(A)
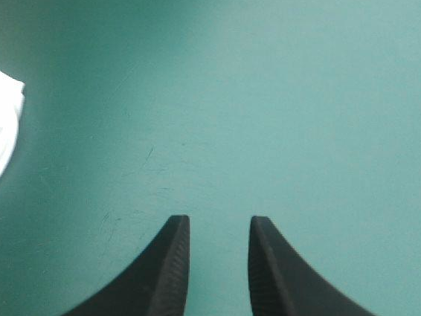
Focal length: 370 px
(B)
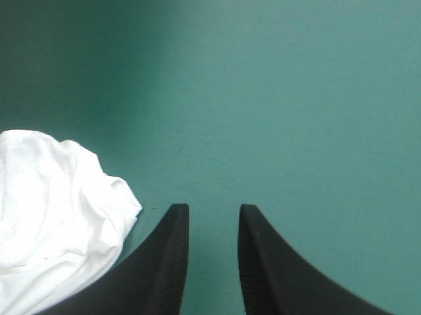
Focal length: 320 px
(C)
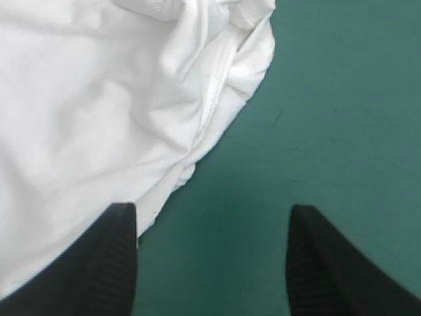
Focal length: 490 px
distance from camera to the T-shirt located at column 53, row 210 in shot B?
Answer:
The T-shirt located at column 53, row 210 in shot B sits about 15.2 inches away.
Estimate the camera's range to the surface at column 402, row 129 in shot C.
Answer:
Estimated at 13.2 inches.
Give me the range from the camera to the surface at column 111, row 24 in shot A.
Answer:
The depth is 17.9 inches.
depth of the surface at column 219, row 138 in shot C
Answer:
13.2 inches.
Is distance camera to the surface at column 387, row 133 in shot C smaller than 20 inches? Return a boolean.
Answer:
True
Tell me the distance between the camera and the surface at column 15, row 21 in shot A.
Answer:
Roughly 17.4 inches from the viewpoint.
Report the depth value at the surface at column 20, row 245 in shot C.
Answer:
It's 13.1 inches away.
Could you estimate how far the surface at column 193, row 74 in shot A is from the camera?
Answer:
That's 17.7 inches.
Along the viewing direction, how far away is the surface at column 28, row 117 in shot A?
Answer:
The depth is 16.2 inches.
